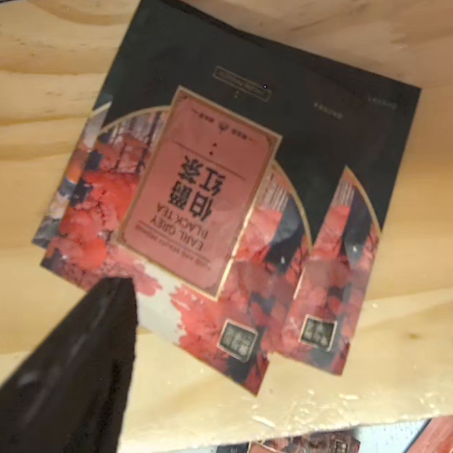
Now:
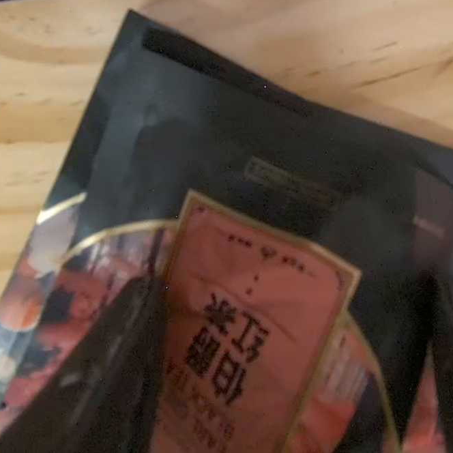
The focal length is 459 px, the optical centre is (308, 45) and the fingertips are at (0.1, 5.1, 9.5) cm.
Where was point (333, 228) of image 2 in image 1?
[265, 111]
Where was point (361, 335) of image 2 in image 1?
[284, 173]
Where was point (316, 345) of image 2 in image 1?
[255, 180]
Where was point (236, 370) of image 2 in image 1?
[205, 201]
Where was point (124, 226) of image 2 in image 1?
[135, 112]
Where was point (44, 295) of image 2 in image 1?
[85, 157]
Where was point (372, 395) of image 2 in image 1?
[292, 208]
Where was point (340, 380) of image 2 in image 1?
[271, 198]
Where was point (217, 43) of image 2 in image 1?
[202, 6]
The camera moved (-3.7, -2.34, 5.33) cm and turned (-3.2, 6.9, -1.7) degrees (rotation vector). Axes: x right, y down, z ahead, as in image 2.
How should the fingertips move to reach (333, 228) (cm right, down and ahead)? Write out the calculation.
Same point in image 1: (265, 111)
Lens distortion: small
Without the rotation = (265, 111) rotated by (3.2, -6.9, 1.7) degrees = (207, 84)
Parallax in y = 84 - 228 = -144 px
Pixels from centre = 84 - 45 = 39 px
Depth = (focal length * move down - pixels from centre * move ahead) / parallax = (459 * (-2.34) - 39 * 5.33) / (-144) = (-1074.06 - 207.87) / (-144) = -1281.93 / (-144) = 8.9 cm
Right of the camera ≈ 0.5 cm
Down from the camera ≈ 3.3 cm
From the fingertips = (right, down, depth) - fingertips = (0.5, 3.3, 8.9) - (0.1, 5.1, 9.5) = (0.4, -1.8, -0.6) cm
Between the fingers? no
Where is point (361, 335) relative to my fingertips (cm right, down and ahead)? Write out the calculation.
Same point in image 1: (284, 173)
Lens distortion: small
Without the rotation = (284, 173) rotated by (3.2, -6.9, 1.7) degrees = (225, 146)
Parallax in y = 146 - 335 = -189 px
Pixels from centre = 146 - 45 = 101 px
Depth = (focal length * move down - pixels from centre * move ahead) / parallax = (459 * (-2.34) - 101 * 5.33) / (-189) = (-1074.06 - 538.33) / (-189) = -1612.39 / (-189) = 8.5 cm
Right of the camera ≈ 1.0 cm
Down from the camera ≈ 5.0 cm
From the fingertips = (right, down, depth) - fingertips = (1.0, 5.0, 8.5) - (0.1, 5.1, 9.5) = (0.9, -0.1, -1.0) cm
Between the fingers? yes
